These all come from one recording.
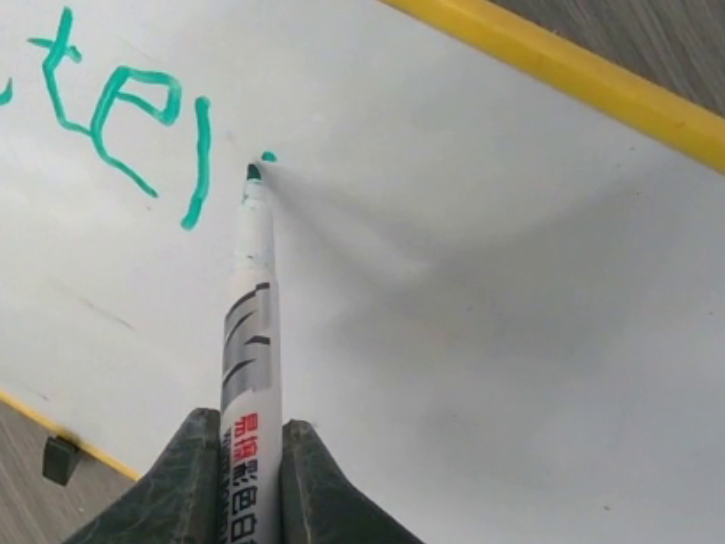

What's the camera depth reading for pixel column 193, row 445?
11.8 cm.
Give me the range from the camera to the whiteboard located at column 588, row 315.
15.8 cm.
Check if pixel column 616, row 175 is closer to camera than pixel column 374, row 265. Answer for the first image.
Yes.
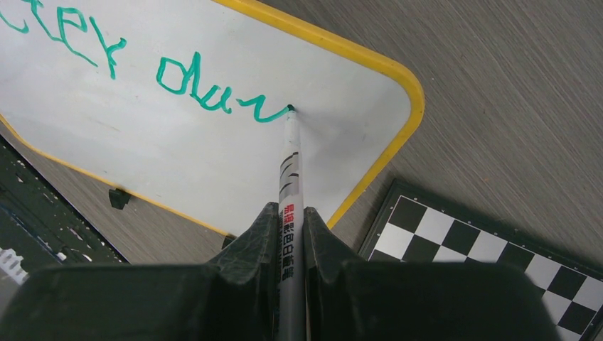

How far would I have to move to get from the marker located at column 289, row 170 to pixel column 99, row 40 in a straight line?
14.5 cm.
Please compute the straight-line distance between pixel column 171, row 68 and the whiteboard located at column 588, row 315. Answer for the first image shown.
9.8 cm.
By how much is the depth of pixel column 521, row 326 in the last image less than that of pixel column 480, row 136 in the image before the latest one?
11.0 cm.
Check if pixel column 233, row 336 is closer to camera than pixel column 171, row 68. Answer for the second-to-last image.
Yes.
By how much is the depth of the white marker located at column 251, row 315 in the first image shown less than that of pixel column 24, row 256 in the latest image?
26.0 cm.
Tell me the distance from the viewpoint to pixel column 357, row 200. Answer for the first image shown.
16.2 cm.
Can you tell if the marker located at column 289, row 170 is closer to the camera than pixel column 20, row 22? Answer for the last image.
Yes.
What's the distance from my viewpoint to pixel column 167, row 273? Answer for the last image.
3.4 cm.
